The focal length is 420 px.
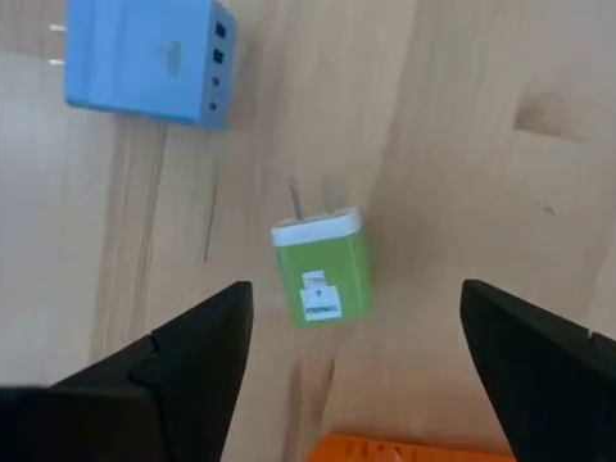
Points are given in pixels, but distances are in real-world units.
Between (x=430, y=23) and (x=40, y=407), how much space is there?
0.550 ft

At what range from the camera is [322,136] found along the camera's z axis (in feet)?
0.560

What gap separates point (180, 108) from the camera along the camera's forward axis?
152 millimetres

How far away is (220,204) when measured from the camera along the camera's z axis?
7.22 inches

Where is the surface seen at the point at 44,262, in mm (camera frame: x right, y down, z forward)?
(-127, 15, 204)

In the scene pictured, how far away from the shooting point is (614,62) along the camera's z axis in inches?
5.80

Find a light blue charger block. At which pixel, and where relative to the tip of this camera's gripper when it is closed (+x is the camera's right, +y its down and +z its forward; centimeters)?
(145, 64), offset (-7.3, -7.7, 4.1)

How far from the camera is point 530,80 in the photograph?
153 mm

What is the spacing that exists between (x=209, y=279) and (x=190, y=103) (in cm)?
7.8

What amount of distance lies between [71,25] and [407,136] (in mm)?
131

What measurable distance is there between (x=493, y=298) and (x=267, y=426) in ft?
0.473

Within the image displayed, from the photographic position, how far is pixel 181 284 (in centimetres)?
19.3

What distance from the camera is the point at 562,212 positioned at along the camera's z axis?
15.9 centimetres

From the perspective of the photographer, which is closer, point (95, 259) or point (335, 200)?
point (335, 200)

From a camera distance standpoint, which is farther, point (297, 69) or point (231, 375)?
point (297, 69)

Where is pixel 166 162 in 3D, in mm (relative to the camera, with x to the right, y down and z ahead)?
(-62, -30, 185)

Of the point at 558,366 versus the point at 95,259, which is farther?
the point at 95,259

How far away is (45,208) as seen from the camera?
0.653ft
